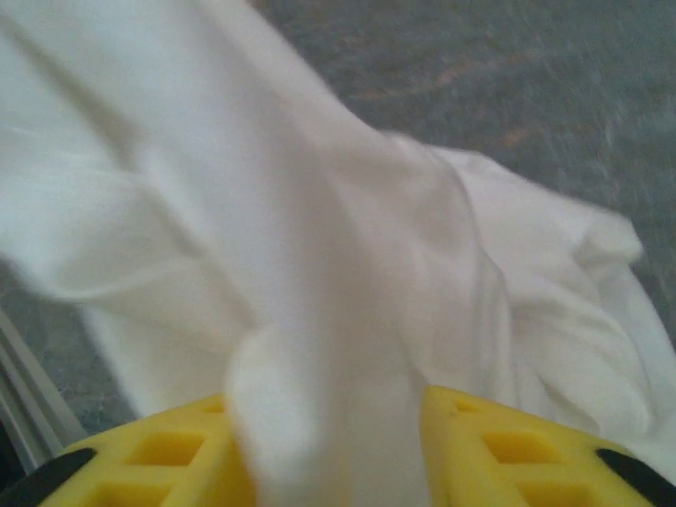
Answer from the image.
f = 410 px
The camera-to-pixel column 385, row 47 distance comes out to 464 mm.
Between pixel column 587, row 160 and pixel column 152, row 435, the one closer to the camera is pixel column 152, row 435.
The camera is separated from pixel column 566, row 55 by 342 mm.
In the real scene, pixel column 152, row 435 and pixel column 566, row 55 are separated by 400 mm, point to point.
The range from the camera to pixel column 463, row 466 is 65 mm.
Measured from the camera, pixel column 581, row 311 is 171 mm away.
